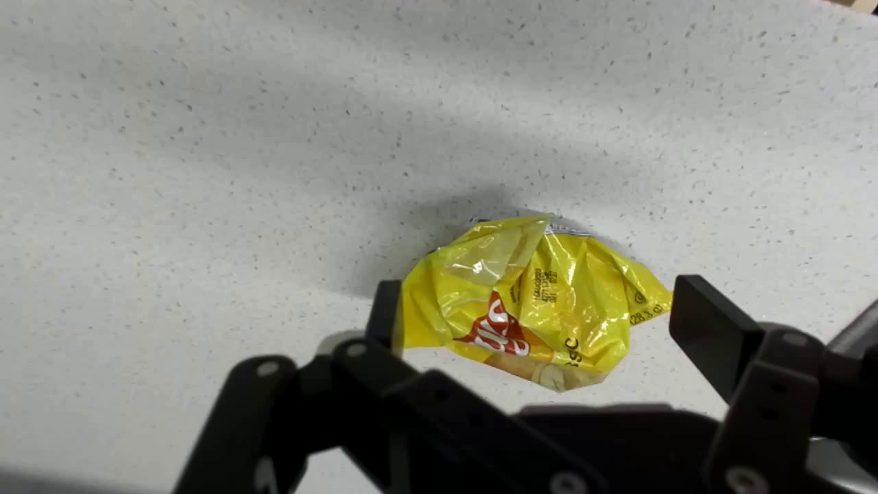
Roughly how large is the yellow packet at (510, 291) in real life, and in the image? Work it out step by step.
Real size ~ 12.5 cm
Edges: (416, 266), (636, 324)
Size in the image = sqrt((636 - 416)**2 + (324 - 266)**2) = 228 px
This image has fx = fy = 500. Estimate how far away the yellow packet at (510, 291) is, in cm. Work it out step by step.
Distance from the camera = focal length * real size / size in the image = 500 * 12.5 / 228 = 27.4 cm
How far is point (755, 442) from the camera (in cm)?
7.8
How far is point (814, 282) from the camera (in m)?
0.278
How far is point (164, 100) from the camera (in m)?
0.248
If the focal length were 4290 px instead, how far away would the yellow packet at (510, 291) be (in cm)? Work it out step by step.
Distance from the camera = focal length * real size / size in the image = 4290 * 12.5 / 228 = 235.2 cm
